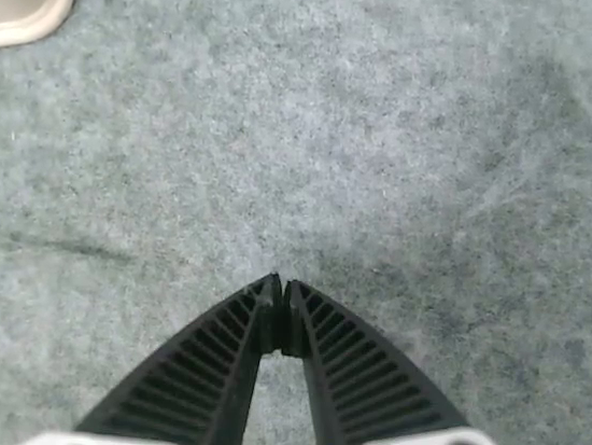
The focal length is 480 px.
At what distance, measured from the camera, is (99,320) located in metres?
0.155

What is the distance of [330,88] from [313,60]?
1.2 cm

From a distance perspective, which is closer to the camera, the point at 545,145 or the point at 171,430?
the point at 171,430

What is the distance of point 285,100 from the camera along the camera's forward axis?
165 millimetres

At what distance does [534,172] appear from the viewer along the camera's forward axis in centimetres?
15.5

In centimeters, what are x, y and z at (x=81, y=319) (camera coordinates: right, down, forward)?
(-6.6, 3.0, 15.5)

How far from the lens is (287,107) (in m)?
0.165

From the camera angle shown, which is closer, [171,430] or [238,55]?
[171,430]

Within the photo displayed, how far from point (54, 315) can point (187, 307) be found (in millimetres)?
41

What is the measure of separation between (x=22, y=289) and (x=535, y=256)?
162mm

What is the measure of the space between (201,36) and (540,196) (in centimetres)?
12.6

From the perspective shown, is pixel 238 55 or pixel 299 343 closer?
pixel 299 343

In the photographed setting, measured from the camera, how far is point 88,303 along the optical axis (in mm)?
156

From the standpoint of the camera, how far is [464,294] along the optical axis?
0.150 m

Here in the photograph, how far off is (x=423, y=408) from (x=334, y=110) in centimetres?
10.6

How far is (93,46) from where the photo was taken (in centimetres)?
17.1

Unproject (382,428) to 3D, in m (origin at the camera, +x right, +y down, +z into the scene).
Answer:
(0.015, 0.035, 0.082)

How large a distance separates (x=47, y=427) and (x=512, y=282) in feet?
0.485

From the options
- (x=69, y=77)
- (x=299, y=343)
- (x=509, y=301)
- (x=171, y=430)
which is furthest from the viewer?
(x=69, y=77)

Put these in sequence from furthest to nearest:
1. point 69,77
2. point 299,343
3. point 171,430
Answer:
1. point 69,77
2. point 299,343
3. point 171,430

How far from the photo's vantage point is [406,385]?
8.9 cm

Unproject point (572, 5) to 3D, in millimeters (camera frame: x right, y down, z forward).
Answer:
(96, -75, 164)

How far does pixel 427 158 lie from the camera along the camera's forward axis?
159 millimetres
